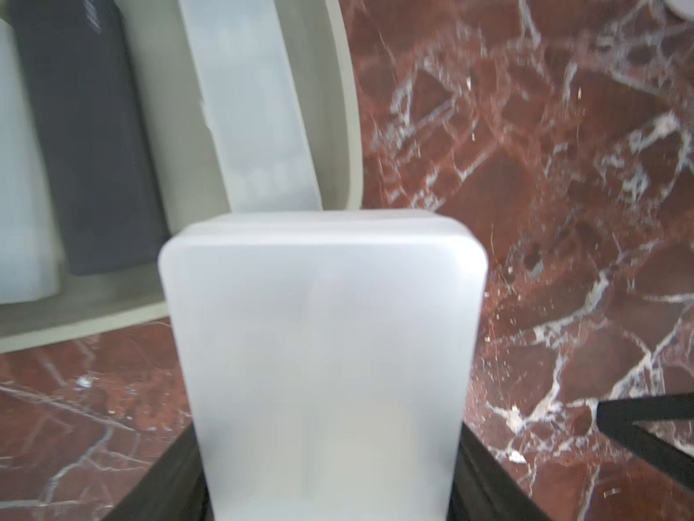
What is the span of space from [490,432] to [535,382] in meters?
0.059

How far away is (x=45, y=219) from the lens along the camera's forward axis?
0.719ft

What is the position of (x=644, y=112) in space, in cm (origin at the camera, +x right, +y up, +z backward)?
(26.8, 12.6, -28.3)

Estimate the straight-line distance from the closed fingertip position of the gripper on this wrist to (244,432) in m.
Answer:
0.044

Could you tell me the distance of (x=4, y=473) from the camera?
8.94 inches

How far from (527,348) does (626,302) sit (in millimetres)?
102

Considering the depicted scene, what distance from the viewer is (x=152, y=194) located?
0.214 metres

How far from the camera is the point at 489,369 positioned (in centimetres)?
27.5

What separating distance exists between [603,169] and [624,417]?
0.209 m

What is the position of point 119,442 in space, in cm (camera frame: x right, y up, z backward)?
(-19.6, -14.6, -23.7)

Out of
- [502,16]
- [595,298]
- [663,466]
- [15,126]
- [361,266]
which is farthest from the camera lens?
[595,298]

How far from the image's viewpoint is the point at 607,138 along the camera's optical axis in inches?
11.01

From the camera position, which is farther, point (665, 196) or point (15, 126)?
point (665, 196)

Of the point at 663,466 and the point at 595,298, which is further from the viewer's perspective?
the point at 595,298

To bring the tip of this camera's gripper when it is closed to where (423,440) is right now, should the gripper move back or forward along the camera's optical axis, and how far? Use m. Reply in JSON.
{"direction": "back", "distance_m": 0.035}

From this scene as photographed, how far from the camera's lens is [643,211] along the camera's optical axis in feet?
0.942

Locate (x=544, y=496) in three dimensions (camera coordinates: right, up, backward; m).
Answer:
(0.183, -0.207, -0.287)

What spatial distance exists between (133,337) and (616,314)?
1.422 ft

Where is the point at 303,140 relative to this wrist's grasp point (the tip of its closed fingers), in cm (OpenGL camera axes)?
(-3.1, 14.4, -14.7)

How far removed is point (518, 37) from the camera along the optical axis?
0.870 ft

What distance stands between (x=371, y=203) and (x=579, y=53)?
225 mm

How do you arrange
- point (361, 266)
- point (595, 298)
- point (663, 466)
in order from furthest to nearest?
point (595, 298) > point (663, 466) > point (361, 266)

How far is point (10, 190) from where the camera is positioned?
199 millimetres

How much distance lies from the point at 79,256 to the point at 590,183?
0.433 metres

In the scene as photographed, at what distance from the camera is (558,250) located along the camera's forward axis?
0.279m

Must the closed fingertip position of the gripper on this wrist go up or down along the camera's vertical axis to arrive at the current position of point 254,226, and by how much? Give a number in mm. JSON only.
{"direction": "up", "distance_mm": 56}
